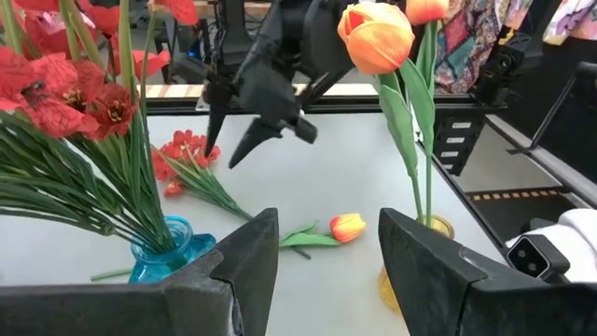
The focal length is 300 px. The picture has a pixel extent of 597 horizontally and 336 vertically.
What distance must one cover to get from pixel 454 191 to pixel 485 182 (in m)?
1.68

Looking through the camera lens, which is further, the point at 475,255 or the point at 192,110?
the point at 192,110

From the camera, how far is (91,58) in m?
0.13

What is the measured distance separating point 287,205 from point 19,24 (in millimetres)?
365

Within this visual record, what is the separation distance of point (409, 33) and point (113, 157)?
0.17 metres

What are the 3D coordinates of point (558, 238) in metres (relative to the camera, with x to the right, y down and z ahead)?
(0.483, 0.127, 0.562)

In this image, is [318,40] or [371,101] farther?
[371,101]

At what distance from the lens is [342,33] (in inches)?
5.98

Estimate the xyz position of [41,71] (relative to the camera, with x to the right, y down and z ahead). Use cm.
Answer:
(-8.5, -3.3, 9.8)

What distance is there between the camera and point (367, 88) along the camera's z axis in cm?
79.4

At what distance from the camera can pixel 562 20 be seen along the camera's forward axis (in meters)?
1.90

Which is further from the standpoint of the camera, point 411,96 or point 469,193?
point 469,193

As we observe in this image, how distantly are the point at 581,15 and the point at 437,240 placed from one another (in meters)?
2.57

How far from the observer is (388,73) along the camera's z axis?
0.546 ft

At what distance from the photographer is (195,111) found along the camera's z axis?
2.127 ft

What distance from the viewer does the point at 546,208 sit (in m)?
1.73

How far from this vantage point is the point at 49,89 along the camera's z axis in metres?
0.10

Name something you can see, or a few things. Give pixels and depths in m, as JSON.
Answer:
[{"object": "red spray", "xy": [191, 163], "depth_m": 0.479}]
